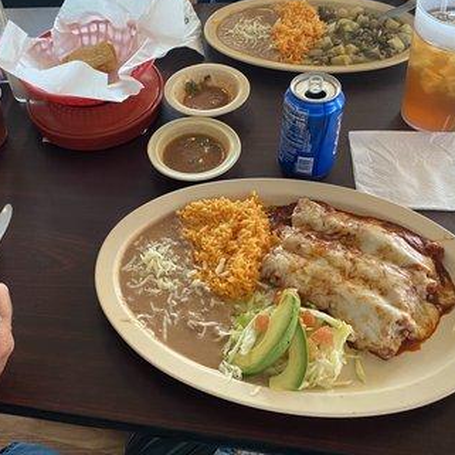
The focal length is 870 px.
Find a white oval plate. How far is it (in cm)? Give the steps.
Pixel: (315, 2)
Edges: (204, 27), (411, 26)
Apparent span = √((411 − 204)² + (27 − 26)²) = 207 px
True span ≈ 28.4 cm
Depth = focal length × true span / apparent span = 870 × 28.4 / 207 = 119.4 cm
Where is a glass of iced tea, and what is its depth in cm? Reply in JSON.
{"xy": [451, 54], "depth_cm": 94.9}
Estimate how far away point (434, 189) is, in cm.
94.2
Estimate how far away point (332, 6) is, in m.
1.196
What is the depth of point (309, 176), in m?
0.968
